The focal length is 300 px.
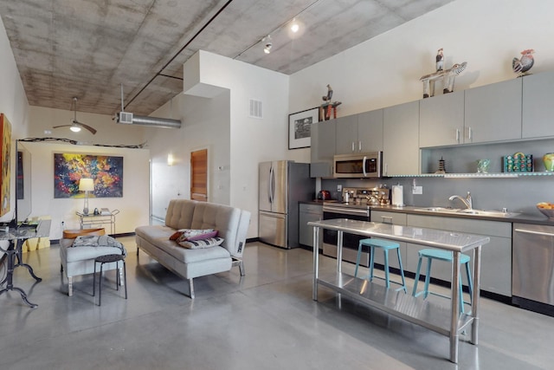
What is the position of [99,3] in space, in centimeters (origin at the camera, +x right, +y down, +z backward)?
(-240, -246, -404)

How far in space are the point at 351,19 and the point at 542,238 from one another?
12.1ft

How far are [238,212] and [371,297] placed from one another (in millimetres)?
1953

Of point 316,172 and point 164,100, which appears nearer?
point 316,172

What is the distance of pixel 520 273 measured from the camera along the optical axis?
3020mm

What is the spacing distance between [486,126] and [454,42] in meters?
1.42

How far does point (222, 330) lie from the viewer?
261 centimetres

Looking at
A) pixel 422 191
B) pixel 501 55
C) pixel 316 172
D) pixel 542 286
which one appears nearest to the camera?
pixel 542 286

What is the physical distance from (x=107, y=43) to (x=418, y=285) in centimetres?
623

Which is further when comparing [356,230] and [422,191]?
[422,191]

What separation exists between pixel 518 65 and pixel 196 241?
4.20 meters

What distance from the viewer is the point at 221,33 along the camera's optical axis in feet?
16.2

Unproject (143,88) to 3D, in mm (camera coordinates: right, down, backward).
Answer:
(-3502, -2516, -7816)

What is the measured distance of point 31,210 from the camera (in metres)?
5.91

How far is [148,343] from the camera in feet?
7.86

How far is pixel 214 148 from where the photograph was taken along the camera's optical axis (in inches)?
261

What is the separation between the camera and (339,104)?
5.53 meters

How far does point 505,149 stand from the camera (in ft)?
11.6

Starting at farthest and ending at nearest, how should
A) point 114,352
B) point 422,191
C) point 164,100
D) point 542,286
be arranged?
point 164,100, point 422,191, point 542,286, point 114,352

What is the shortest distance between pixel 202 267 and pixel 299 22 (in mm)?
3786

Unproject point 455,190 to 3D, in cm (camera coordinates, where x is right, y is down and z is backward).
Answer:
(241, 7, -402)

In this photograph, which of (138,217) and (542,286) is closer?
(542,286)

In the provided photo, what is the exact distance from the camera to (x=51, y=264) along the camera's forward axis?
4.58 m
